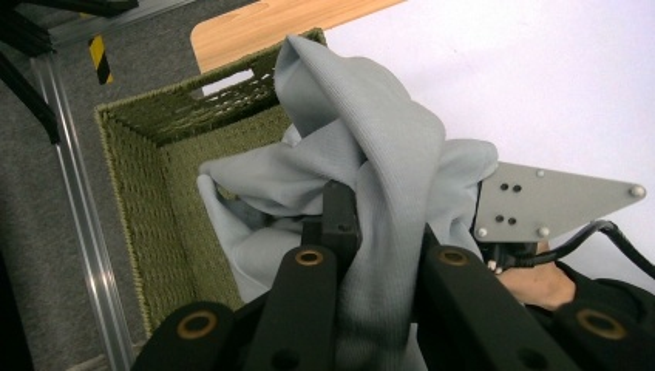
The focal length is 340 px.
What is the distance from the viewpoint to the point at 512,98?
0.449 metres

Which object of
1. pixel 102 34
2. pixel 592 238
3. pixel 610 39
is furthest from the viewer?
pixel 102 34

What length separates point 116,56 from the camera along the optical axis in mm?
1201

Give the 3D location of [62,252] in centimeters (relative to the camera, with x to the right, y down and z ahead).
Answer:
(-91.0, 23.0, 114.0)

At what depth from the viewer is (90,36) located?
121.8 centimetres

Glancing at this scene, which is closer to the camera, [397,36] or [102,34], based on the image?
[397,36]

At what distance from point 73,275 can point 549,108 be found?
4.616ft

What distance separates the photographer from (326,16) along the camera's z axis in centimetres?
48.9

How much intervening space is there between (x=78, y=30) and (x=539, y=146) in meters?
1.524

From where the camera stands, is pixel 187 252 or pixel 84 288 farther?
pixel 84 288

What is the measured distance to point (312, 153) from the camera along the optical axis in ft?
0.369

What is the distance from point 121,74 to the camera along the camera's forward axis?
1.192 metres

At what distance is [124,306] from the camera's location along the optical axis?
1104mm

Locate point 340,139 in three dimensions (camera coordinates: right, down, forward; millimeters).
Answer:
(4, -14, 103)

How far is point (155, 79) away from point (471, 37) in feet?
3.607

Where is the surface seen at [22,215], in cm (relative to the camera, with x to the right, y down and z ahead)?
(-107.0, 10.4, 116.6)

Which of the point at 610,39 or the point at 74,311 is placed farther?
the point at 74,311

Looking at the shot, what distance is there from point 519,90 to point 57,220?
1.411 meters

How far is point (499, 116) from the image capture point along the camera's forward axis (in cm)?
44.7

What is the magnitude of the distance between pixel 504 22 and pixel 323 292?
1.743 feet

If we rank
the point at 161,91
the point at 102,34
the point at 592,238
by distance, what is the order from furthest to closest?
the point at 102,34 → the point at 592,238 → the point at 161,91

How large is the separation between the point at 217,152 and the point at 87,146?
3.297 ft

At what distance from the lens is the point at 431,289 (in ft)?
0.233
